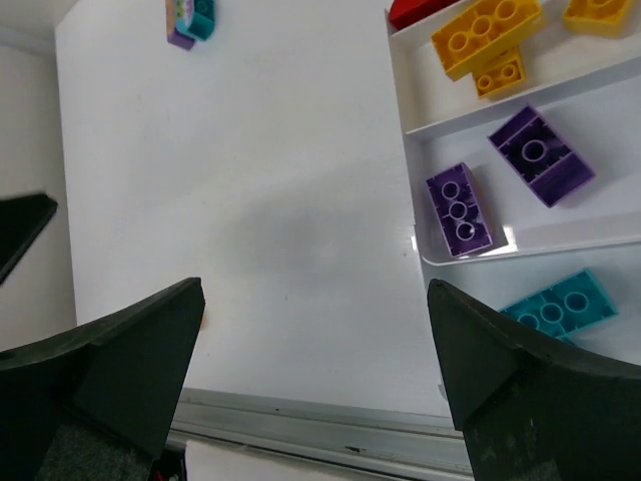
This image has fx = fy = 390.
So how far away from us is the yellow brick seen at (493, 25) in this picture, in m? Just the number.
0.247
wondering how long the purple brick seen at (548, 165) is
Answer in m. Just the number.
0.060
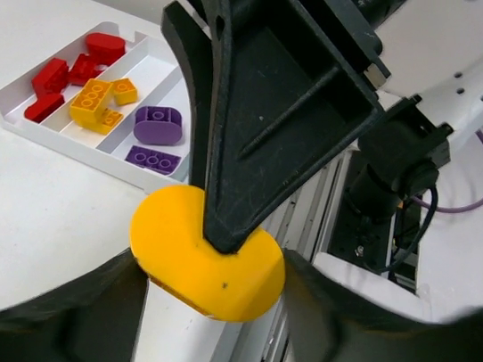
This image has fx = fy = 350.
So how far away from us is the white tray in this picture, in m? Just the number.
0.585
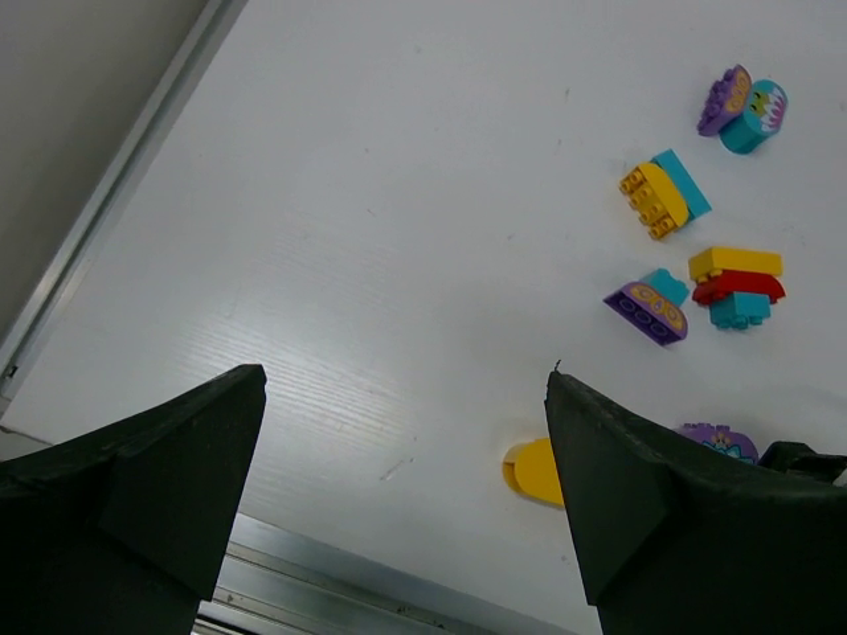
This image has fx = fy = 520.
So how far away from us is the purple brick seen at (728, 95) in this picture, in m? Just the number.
0.469
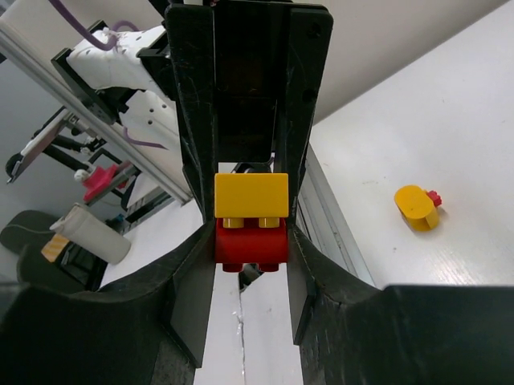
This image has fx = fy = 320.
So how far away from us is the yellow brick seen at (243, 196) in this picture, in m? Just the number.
0.134
